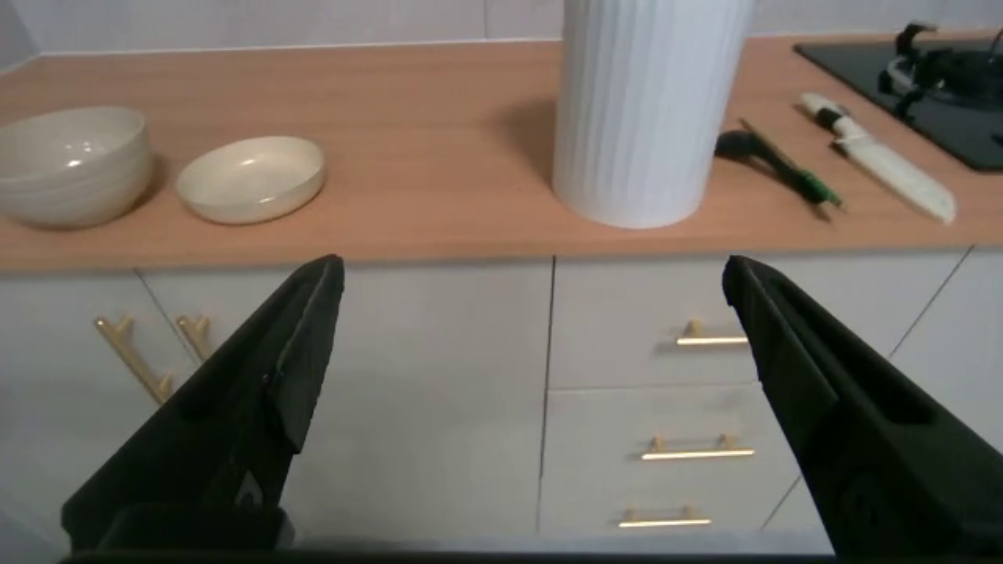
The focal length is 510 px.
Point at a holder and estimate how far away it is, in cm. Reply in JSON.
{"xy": [646, 102], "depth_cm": 37.0}
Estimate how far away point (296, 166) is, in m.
0.508
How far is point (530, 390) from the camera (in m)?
0.593
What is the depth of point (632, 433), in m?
0.655
